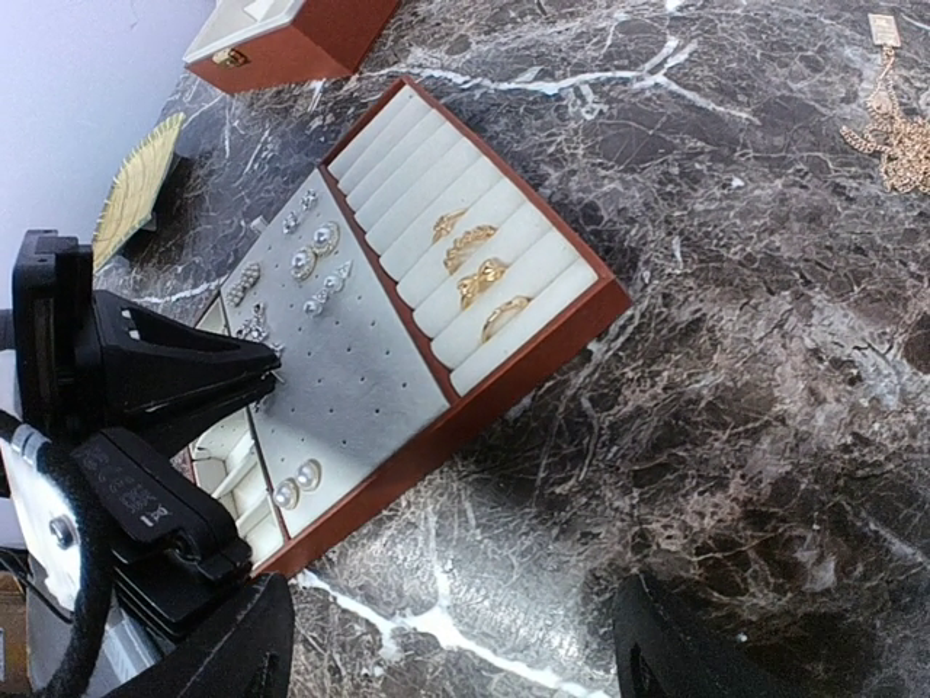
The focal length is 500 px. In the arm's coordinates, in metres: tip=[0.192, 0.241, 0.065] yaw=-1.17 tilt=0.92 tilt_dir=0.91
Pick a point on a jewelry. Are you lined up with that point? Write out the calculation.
Jewelry: at (515, 306)
Spot straight below the gripper: (558, 570)
Offset right in the image ~ -0.001 m
Offset up in the image ~ 0.079 m
Image right, in the arm's axes = (cos(yaw), sin(yaw)) = (cos(-1.17), sin(-1.17)) = (0.390, -0.921)
Image up, in the arm's axes = (-sin(yaw), cos(yaw)) = (0.921, 0.390)
Move = offset right * image right + offset up * image up = -0.001 * (0.390, -0.921) + 0.079 * (0.921, 0.390) = (0.072, 0.032) m
Goal = tip + move = (0.192, 0.241) + (0.072, 0.032) = (0.264, 0.273) m
Distance to move = sqrt(0.072**2 + 0.032**2) = 0.079 m
Lined up (within 0.02 m)? 0.079 >= 0.02, so no
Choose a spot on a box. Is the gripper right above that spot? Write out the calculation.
Box: at (398, 371)
Spot straight below the gripper: (558, 570)
Offset right in the image ~ -0.043 m
Offset up in the image ~ 0.065 m
Image right, in the arm's axes = (cos(yaw), sin(yaw)) = (cos(-1.17), sin(-1.17)) = (0.390, -0.921)
Image up, in the arm's axes = (-sin(yaw), cos(yaw)) = (0.921, 0.390)
Move = offset right * image right + offset up * image up = -0.043 * (0.390, -0.921) + 0.065 * (0.921, 0.390) = (0.043, 0.065) m
Goal = tip + move = (0.192, 0.241) + (0.043, 0.065) = (0.235, 0.306) m
Distance to move = sqrt(0.043**2 + 0.065**2) = 0.078 m
Lined up (within 0.02 m)? 0.078 >= 0.02, so no
